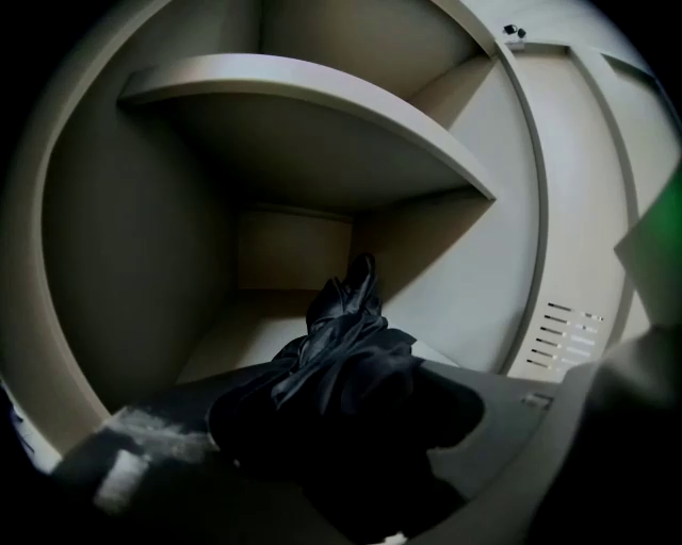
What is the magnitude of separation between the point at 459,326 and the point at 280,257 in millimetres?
375

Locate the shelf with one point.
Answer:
[320, 100]

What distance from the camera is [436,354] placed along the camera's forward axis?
0.182 m

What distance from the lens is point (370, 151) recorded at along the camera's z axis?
0.119 meters

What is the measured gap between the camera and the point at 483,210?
0.452ft

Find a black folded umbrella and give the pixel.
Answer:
(347,334)

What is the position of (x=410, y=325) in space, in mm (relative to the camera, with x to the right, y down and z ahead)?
(107, 81, 238)

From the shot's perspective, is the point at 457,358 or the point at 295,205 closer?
the point at 457,358

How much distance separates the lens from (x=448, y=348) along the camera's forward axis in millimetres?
174

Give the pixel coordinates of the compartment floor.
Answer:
(241, 334)

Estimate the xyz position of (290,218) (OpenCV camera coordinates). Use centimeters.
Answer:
(-12.8, -13.4, 36.4)

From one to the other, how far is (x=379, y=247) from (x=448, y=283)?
0.166 metres

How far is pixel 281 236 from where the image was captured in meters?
0.364

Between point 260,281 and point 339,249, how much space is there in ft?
0.716

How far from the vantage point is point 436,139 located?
0.249ft

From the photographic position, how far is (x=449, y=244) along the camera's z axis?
18.2 cm

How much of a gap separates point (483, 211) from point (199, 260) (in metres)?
0.337

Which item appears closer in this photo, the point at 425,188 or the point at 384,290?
the point at 425,188

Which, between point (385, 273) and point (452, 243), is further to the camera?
point (385, 273)

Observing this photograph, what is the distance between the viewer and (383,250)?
0.316 m
